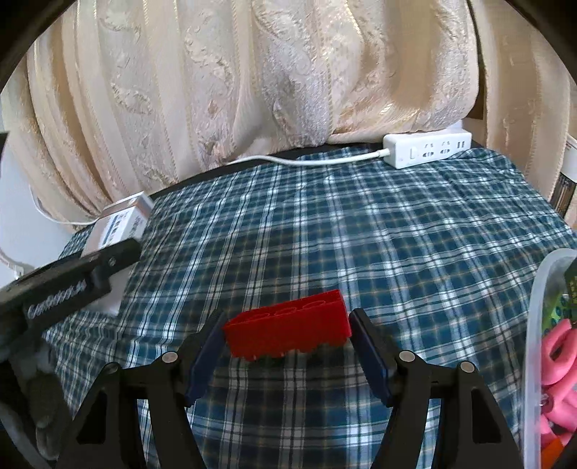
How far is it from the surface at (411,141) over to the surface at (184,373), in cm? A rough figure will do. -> 33 cm.
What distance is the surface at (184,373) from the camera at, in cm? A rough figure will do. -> 7 cm.
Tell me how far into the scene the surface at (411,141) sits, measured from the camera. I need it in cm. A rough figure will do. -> 24 cm.
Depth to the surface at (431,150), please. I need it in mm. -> 255 mm.
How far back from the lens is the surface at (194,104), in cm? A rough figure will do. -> 30 cm.
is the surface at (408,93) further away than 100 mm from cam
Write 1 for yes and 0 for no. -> 1
